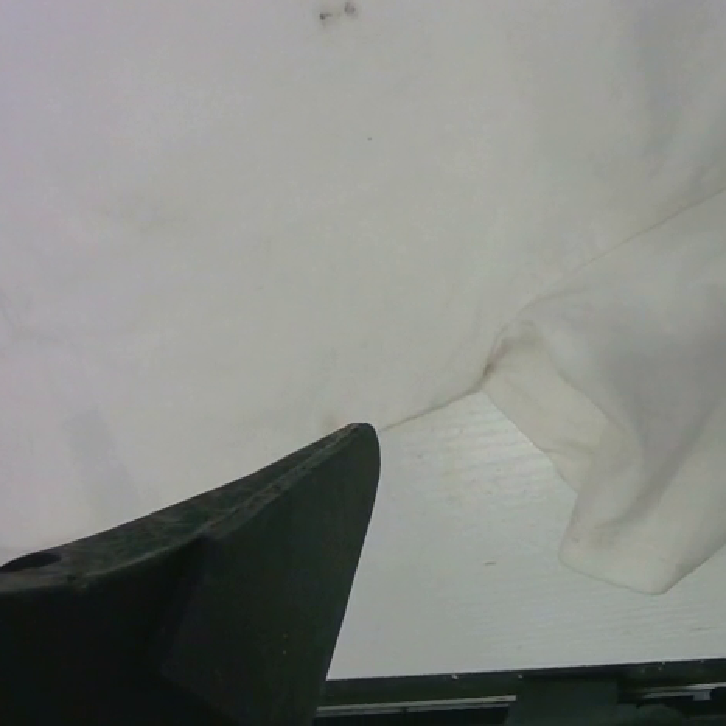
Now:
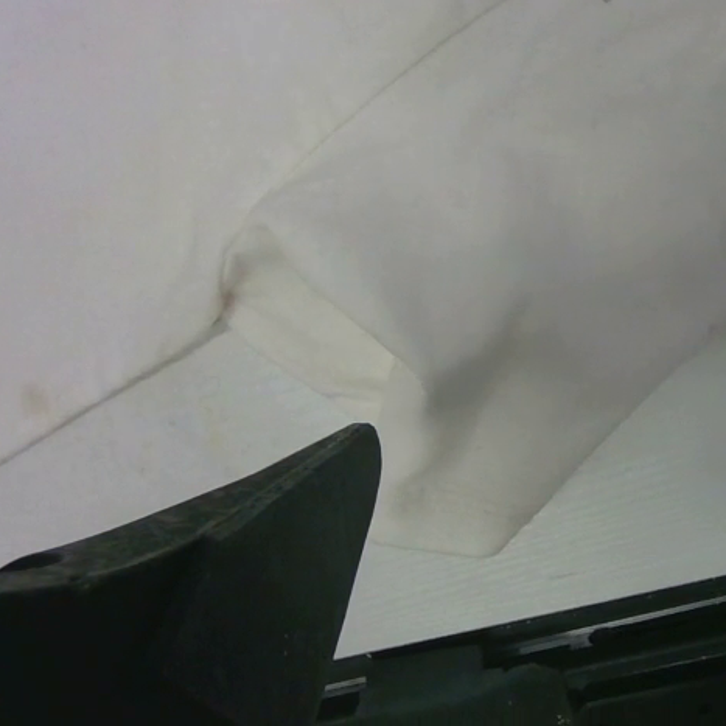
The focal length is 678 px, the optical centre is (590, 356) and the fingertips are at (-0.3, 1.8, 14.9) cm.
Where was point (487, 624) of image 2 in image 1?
[626, 661]
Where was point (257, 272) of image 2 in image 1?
[514, 352]
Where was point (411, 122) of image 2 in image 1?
[647, 261]
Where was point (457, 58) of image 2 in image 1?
[687, 222]
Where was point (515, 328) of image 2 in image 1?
[706, 417]
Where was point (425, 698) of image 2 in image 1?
[563, 721]
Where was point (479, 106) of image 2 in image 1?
[698, 256]
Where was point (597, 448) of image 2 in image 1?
out of view
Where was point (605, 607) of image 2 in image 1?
out of view
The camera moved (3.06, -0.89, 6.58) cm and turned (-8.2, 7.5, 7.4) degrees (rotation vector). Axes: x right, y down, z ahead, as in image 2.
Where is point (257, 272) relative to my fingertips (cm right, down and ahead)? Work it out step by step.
Same point in image 1: (514, 352)
Lens distortion: small
Corrected for the turn = (514, 352) rotated by (8.2, -7.5, -7.4) degrees = (415, 269)
Shift in x = 415 - 257 = 158 px
Pixels from centre = 415 - 590 = -175 px
Depth = (focal length * move right - pixels from centre * move ahead) / shift = (678 * 3.06 - (-175) * 6.58) / 158 = (2074.68 - (-1151.5)) / 158 = 3226.18 / 158 = 20.4 cm
Right of the camera = (x - centre x) * depth / focal length = (257 - 590) * 20.4 / 678 = -10.0 cm
Down from the camera = (y - centre y) * depth / focal length = (272 - 356) * 20.4 / 678 = -2.5 cm
From the fingertips = (right, down, depth) - fingertips = (-10.0, -2.5, 20.4) - (-0.3, 1.8, 14.9) = (-9.7, -4.3, 5.5) cm
Between the fingers? no
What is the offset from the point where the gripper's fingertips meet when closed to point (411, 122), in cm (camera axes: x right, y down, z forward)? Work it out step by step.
Same point in image 1: (647, 261)
Lens distortion: small
Corrected for the turn = (647, 261) rotated by (8.2, -7.5, -7.4) degrees = (539, 159)
Shift in x = 539 - 411 = 128 px
Pixels from centre = 539 - 590 = -51 px
Depth = (focal length * move right - pixels from centre * move ahead) / shift = (678 * 3.06 - (-51) * 6.58) / 128 = (2074.68 - (-335.58)) / 128 = 2410.26 / 128 = 18.8 cm
Right of the camera = (x - centre x) * depth / focal length = (411 - 590) * 18.8 / 678 = -5.0 cm
Down from the camera = (y - centre y) * depth / focal length = (122 - 356) * 18.8 / 678 = -6.5 cm
From the fingertips = (right, down, depth) - fingertips = (-5.0, -6.5, 18.8) - (-0.3, 1.8, 14.9) = (-4.7, -8.3, 3.9) cm
Between the fingers? no
